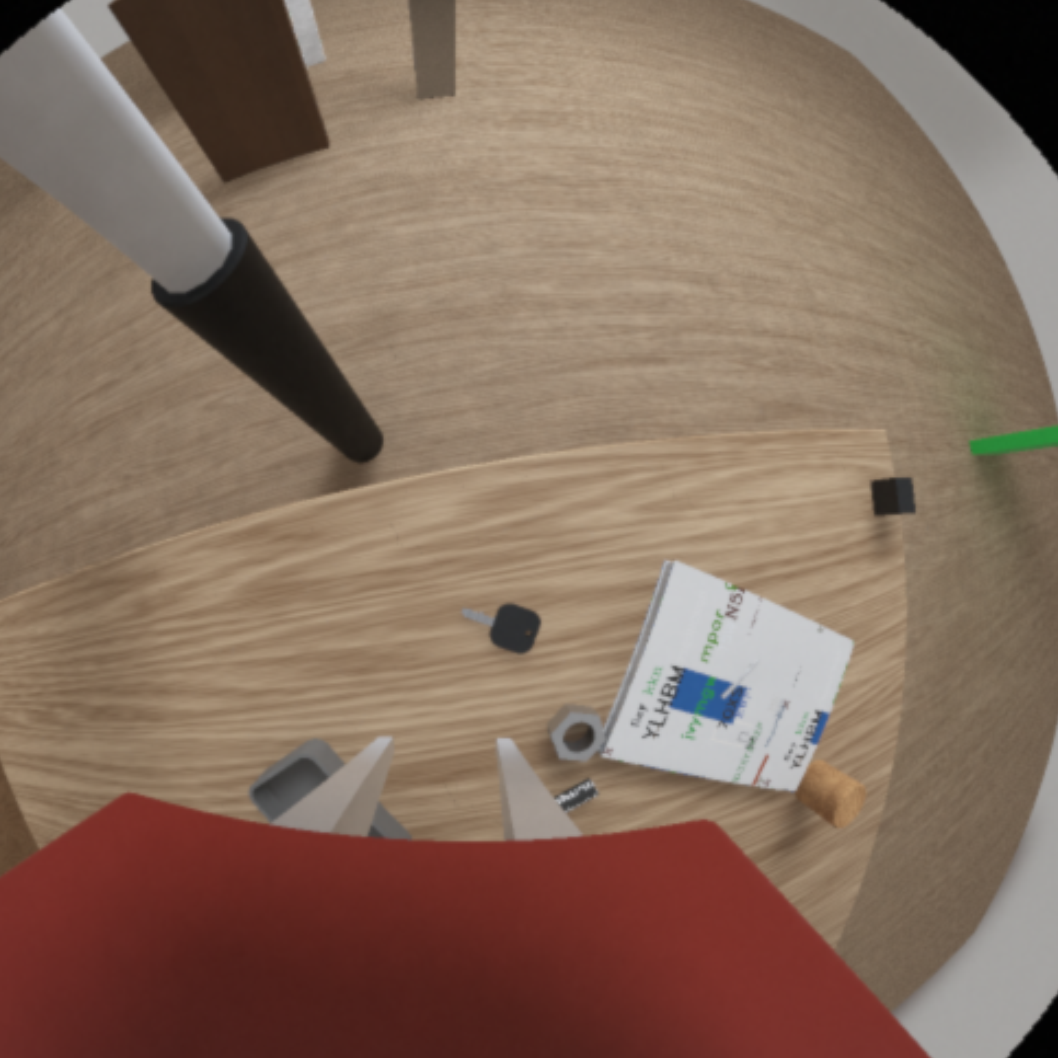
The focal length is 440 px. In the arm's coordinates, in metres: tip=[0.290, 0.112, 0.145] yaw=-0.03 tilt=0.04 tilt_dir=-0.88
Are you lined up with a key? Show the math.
Key: pixel (511, 627)
Going straight down, the gripper lands at: (452, 658)
Offset right in the image ≈ 0.035 m
Offset up in the image ≈ 0.019 m
Image right, in the arm's axes = (cos(yaw), sin(yaw)) = (cos(-0.03), sin(-0.03)) = (1.000, -0.030)
Image up, in the arm's axes = (-sin(yaw), cos(yaw)) = (0.030, 1.000)
Move = offset right × image right + offset up × image up = 0.035 × (1.000, -0.030) + 0.019 × (0.030, 1.000) = (0.036, 0.018) m
Target = tip + move = (0.290, 0.112) + (0.036, 0.018) = (0.326, 0.130) m
Distance to move = √(0.036² + 0.018²) = 0.040 m
Lined up (within 0.02 m)? 0.040 ≥ 0.02, so no
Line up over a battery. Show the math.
Battery: pixel (577, 796)
Going straight down, the gripper lands at: (452, 658)
Offset right in the image ≈ 0.081 m
Offset up in the image ≈ -0.095 m
Image right, in the arm's axes = (cos(yaw), sin(yaw)) = (cos(-0.03), sin(-0.03)) = (1.000, -0.030)
Image up, in the arm's axes = (-sin(yaw), cos(yaw)) = (0.030, 1.000)
Move = offset right × image right + offset up × image up = 0.081 × (1.000, -0.030) + (-0.095) × (0.030, 1.000) = (0.078, -0.097) m
Target = tip + move = (0.290, 0.112) + (0.078, -0.097) = (0.368, 0.015) m
Distance to move = √(0.078² + (-0.097)²) = 0.124 m
Lined up to begin with (within 0.02 m)? 0.124 ≥ 0.02, so no
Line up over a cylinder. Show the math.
Cylinder: pixel (831, 794)
Going straight down, the gripper lands at: (452, 658)
Offset right in the image ≈ 0.296 m
Offset up in the image ≈ -0.119 m
Image right, in the arm's axes = (cos(yaw), sin(yaw)) = (cos(-0.03), sin(-0.03)) = (1.000, -0.030)
Image up, in the arm's axes = (-sin(yaw), cos(yaw)) = (0.030, 1.000)
Move = offset right × image right + offset up × image up = 0.296 × (1.000, -0.030) + (-0.119) × (0.030, 1.000) = (0.292, -0.128) m
Target = tip + move = (0.290, 0.112) + (0.292, -0.128) = (0.582, -0.016) m
Distance to move = √(0.292² + (-0.128)²) = 0.319 m
Lined up to begin with (within 0.02 m)? 0.319 ≥ 0.02, so no
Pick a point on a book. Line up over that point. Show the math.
Book: pixel (704, 662)
Going straight down, the gripper lands at: (452, 658)
Offset right in the image ≈ 0.163 m
Offset up in the image ≈ -0.005 m
Image right, in the arm's axes = (cos(yaw), sin(yaw)) = (cos(-0.03), sin(-0.03)) = (1.000, -0.030)
Image up, in the arm's axes = (-sin(yaw), cos(yaw)) = (0.030, 1.000)
Move = offset right × image right + offset up × image up = 0.163 × (1.000, -0.030) + (-0.005) × (0.030, 1.000) = (0.163, -0.010) m
Target = tip + move = (0.290, 0.112) + (0.163, -0.010) = (0.453, 0.102) m
Distance to move = √(0.163² + (-0.010)²) = 0.163 m
Lined up to begin with (within 0.02 m)? 0.163 ≥ 0.02, so no
